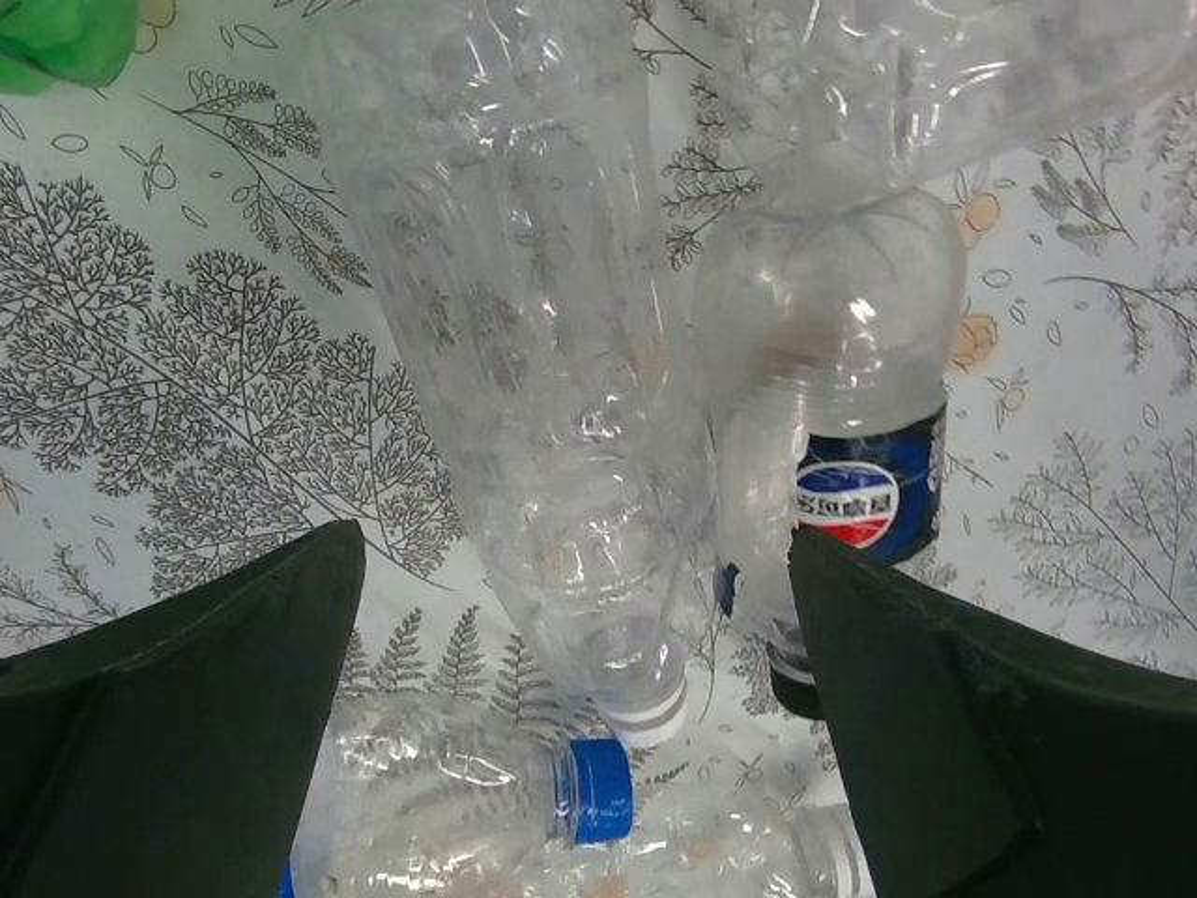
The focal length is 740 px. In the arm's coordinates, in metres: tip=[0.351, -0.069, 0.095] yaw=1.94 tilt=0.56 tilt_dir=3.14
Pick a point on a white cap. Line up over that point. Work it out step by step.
White cap: at (642, 728)
Spot straight below the gripper: (525, 432)
Gap right in the image: about 0.029 m
Gap up in the image: about -0.088 m
Image right, in the arm's axes = (cos(yaw), sin(yaw)) = (cos(1.94), sin(1.94)) = (-0.361, 0.933)
Image up, in the arm's axes = (-sin(yaw), cos(yaw)) = (-0.933, -0.361)
Move = gap right * image right + gap up * image up = 0.029 * (-0.361, 0.933) + (-0.088) * (-0.933, -0.361) = (0.072, 0.059) m
Goal = tip + move = (0.351, -0.069) + (0.072, 0.059) = (0.423, -0.010) m
Distance to move = sqrt(0.072^2 + 0.059^2) = 0.093 m
Lined up to begin with (within 0.02 m)? 0.093 >= 0.02, so no
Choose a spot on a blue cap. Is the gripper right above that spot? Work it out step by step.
Blue cap: at (605, 771)
Spot straight below the gripper: (525, 432)
Gap right in the image: about 0.017 m
Gap up in the image: about -0.099 m
Image right, in the arm's axes = (cos(yaw), sin(yaw)) = (cos(1.94), sin(1.94)) = (-0.361, 0.933)
Image up, in the arm's axes = (-sin(yaw), cos(yaw)) = (-0.933, -0.361)
Move = gap right * image right + gap up * image up = 0.017 * (-0.361, 0.933) + (-0.099) * (-0.933, -0.361) = (0.086, 0.052) m
Goal = tip + move = (0.351, -0.069) + (0.086, 0.052) = (0.437, -0.017) m
Distance to move = sqrt(0.086^2 + 0.052^2) = 0.100 m
Lined up (within 0.02 m)? 0.100 >= 0.02, so no
